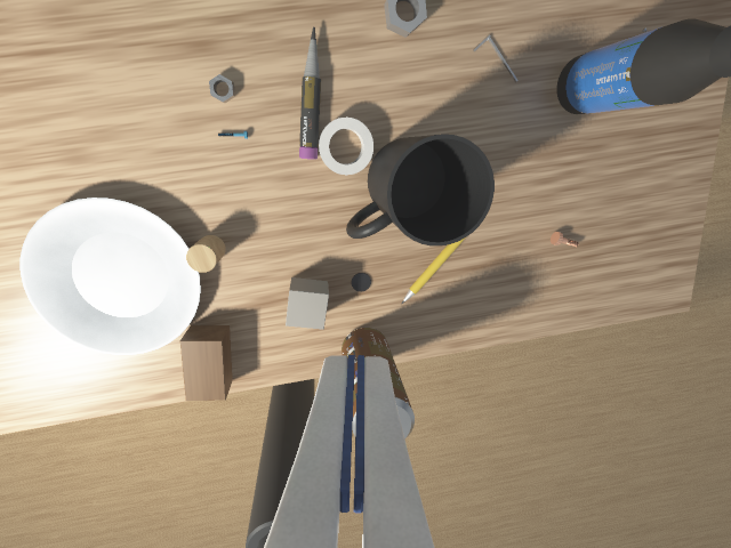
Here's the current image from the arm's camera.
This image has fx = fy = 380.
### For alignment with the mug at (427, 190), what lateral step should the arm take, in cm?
6.6 centimetres to the right

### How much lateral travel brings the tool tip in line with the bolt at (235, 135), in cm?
11.6 centimetres to the left

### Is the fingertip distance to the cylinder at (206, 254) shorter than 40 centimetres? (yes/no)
yes

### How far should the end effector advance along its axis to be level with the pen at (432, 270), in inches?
11.1 inches

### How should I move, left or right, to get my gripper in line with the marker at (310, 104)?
left

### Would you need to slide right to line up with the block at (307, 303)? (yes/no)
no

